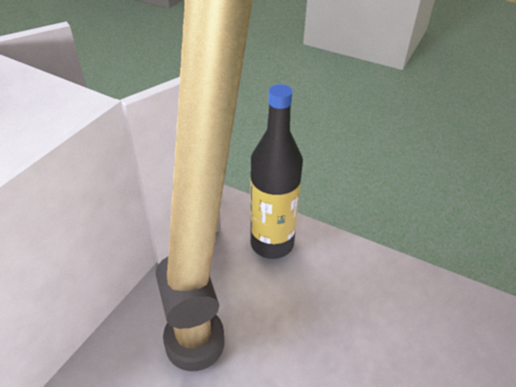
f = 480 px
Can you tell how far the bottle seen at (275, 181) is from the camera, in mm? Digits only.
672

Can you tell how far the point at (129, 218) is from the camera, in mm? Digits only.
673

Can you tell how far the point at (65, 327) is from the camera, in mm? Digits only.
636

